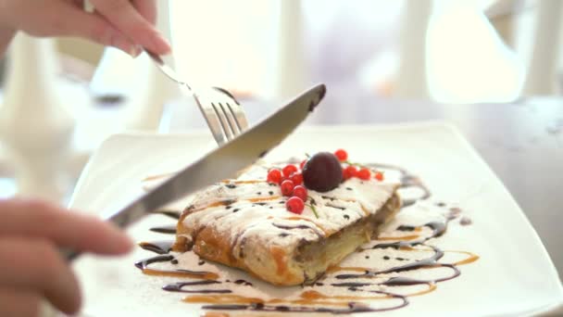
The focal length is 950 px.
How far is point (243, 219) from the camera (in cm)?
51.0
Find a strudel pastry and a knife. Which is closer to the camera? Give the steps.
Strudel pastry: pixel (280, 231), depth ≈ 49.3 cm
Knife: pixel (220, 160), depth ≈ 43.1 cm
Comparison: 43.1 < 49.3
Answer: knife
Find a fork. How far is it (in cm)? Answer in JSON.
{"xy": [211, 106], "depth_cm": 56.4}
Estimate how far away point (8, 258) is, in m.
0.362
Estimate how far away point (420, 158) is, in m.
0.647
